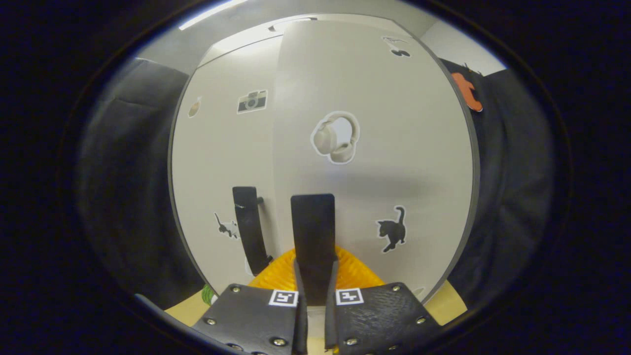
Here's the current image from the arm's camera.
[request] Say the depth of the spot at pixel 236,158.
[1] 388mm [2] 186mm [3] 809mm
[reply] 2
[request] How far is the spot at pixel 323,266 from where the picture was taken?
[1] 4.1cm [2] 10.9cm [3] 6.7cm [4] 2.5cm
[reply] 2
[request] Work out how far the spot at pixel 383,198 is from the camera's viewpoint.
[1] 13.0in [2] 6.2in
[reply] 2
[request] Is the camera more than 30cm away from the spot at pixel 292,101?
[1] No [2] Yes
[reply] 1
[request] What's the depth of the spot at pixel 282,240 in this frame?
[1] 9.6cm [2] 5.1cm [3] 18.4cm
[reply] 3
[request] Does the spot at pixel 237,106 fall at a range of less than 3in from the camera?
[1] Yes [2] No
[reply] 2
